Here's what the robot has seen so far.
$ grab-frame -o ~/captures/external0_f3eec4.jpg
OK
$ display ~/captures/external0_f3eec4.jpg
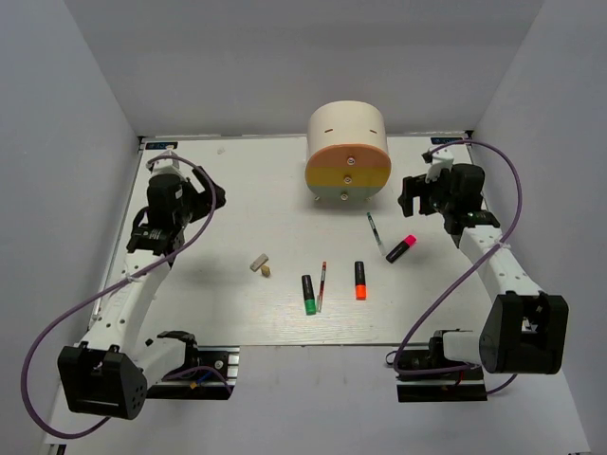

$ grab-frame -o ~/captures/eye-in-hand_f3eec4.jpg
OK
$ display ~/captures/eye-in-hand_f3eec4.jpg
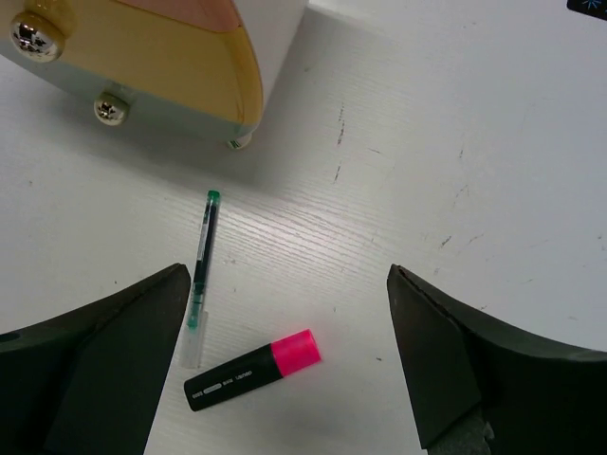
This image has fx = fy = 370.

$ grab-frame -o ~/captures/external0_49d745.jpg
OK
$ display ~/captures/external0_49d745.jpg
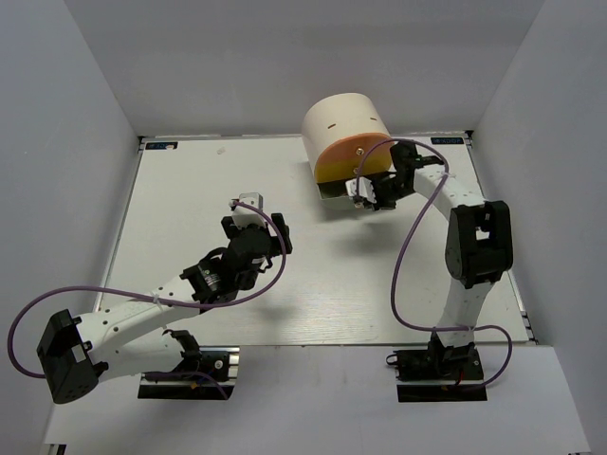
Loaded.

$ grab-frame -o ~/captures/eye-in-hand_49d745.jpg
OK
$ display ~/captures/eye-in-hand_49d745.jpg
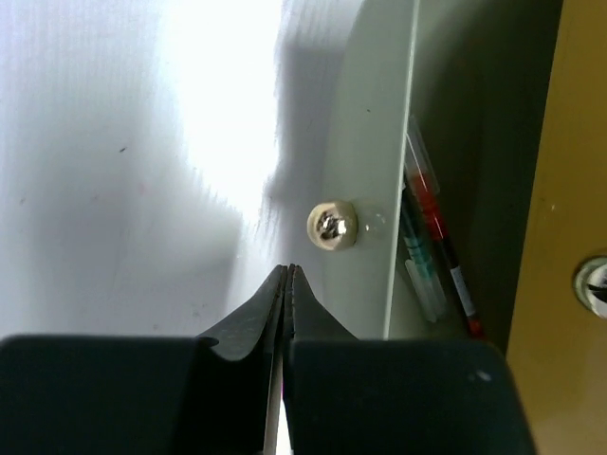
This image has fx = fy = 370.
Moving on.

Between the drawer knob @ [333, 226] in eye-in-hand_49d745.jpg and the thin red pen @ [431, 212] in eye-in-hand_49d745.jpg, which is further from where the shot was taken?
thin red pen
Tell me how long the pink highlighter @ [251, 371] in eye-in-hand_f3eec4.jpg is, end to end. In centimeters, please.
10.6
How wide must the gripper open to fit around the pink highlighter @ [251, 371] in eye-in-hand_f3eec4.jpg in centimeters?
2.7
